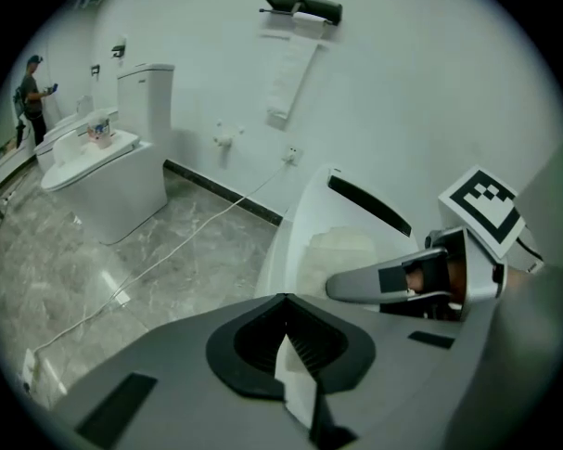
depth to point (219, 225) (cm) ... 75
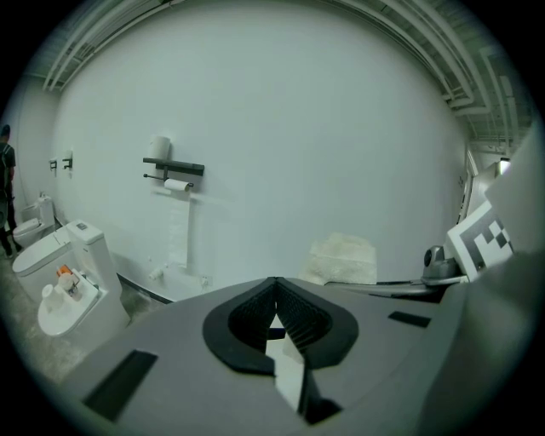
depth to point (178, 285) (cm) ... 69
